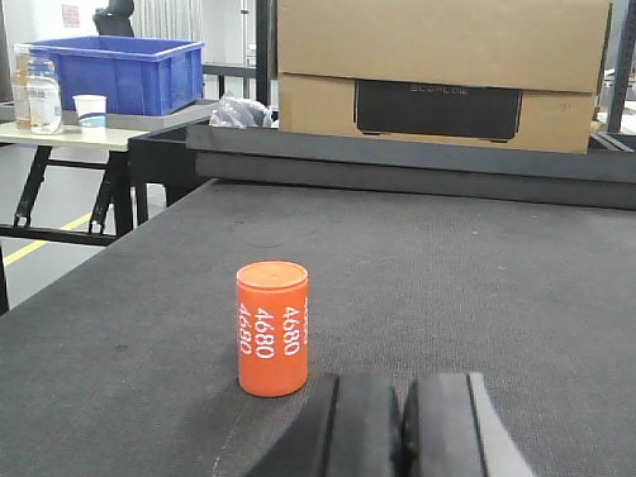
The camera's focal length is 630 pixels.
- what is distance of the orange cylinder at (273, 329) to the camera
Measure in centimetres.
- Close to 40.2 cm.
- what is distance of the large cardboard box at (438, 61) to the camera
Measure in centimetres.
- Close to 90.0 cm.
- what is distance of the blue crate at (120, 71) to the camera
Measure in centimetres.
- Close to 152.2 cm.
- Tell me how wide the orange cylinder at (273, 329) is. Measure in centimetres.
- About 4.4 cm, judging by the image.
